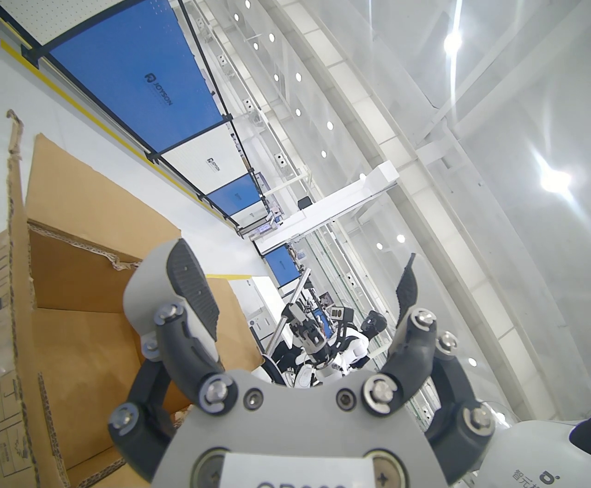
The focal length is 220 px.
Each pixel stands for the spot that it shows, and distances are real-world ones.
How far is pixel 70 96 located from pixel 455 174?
9387 millimetres

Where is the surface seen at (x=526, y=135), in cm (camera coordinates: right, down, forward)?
(588.1, -285.1, 527.6)

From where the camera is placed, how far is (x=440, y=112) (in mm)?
6533

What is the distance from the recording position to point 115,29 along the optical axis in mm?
1455

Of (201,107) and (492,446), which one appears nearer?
(492,446)

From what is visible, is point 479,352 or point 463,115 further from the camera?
point 479,352

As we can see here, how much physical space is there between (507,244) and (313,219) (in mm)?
6636

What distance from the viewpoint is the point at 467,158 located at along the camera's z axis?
686.5 cm

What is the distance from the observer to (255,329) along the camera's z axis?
2870 millimetres

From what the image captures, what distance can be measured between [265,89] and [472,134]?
26.627 ft

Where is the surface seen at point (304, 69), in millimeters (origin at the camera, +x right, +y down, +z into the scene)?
(87, -6725, 8280)

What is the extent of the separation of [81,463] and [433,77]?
29.649 feet

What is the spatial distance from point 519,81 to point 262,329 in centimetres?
795.6

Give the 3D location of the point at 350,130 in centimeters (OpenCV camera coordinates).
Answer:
(182.0, -423.0, 817.1)

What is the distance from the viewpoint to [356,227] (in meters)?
10.07

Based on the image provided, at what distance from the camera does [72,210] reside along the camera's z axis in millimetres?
242

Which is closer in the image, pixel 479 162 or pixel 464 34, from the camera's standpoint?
pixel 464 34

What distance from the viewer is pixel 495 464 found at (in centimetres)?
32.6

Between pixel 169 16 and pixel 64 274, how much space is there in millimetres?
2320

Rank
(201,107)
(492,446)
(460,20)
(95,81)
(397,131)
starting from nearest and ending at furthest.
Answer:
1. (492,446)
2. (95,81)
3. (201,107)
4. (460,20)
5. (397,131)

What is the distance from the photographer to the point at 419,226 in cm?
813.2

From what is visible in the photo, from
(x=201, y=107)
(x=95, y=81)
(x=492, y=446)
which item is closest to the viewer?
(x=492, y=446)

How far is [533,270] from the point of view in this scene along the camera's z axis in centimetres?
672.0
